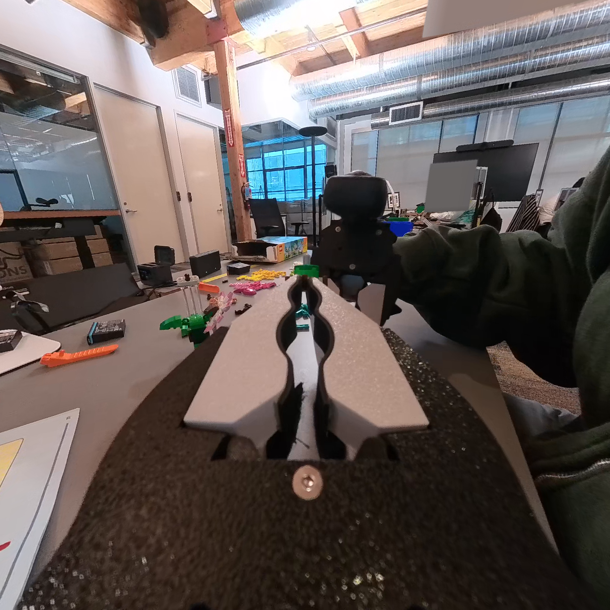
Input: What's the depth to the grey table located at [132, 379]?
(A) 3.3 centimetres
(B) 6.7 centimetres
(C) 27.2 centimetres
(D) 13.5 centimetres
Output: (C)
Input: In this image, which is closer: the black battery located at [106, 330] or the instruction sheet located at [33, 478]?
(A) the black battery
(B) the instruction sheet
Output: (B)
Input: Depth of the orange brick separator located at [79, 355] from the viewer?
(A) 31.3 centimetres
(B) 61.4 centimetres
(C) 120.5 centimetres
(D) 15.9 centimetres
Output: (A)
